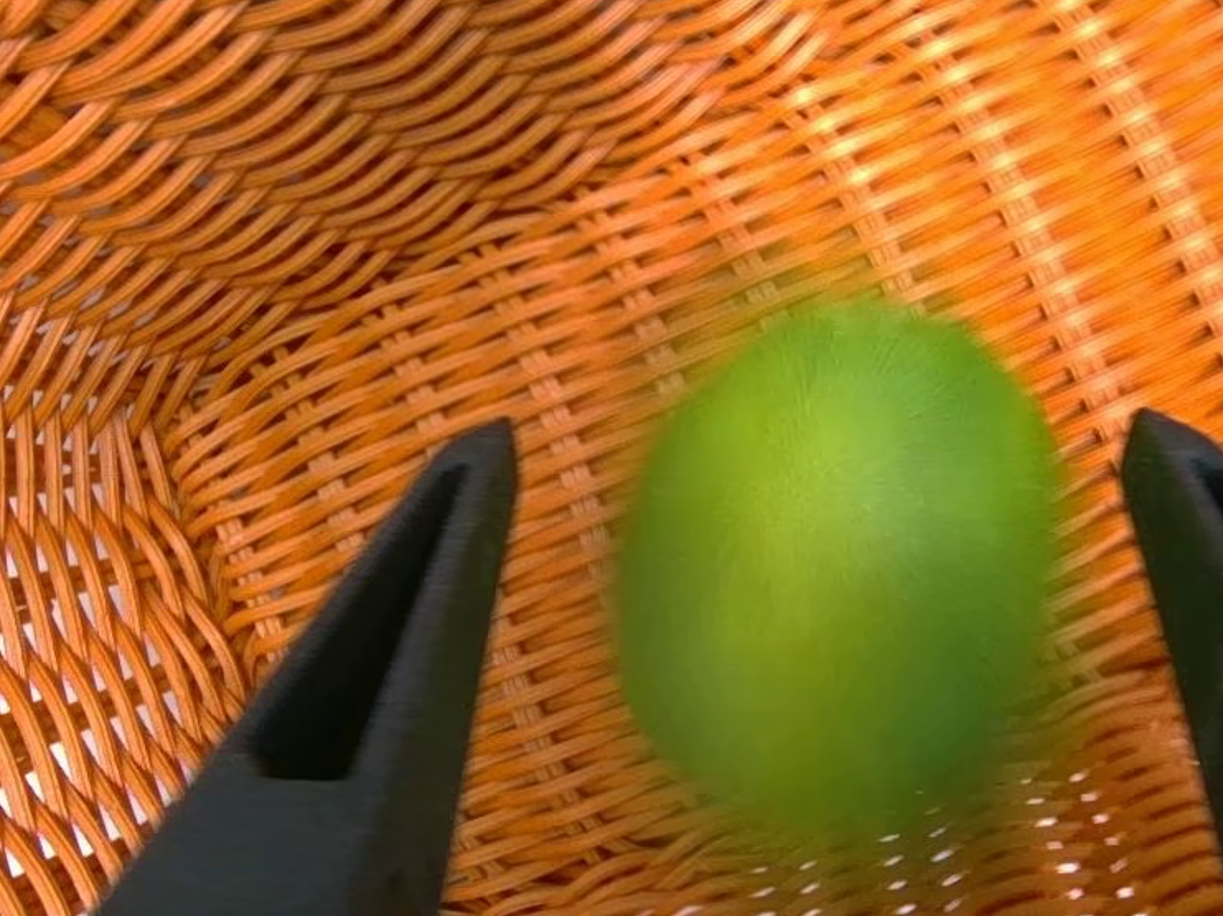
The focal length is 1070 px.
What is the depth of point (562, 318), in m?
0.20
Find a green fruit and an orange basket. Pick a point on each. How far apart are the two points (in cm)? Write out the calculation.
Green fruit: pixel (920, 529), depth: about 17.4 cm
Orange basket: pixel (239, 188), depth: about 17.7 cm
Gap across the image: about 12.6 cm
Depth gap = 17.7 - 17.4 = 0.3 cm
Total distance = sqrt(gap across the image^2 + depth gap^2) = sqrt(12.6^2 + 0.3^2) = 12.6 cm
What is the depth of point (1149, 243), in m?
0.18
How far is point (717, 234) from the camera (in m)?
0.20
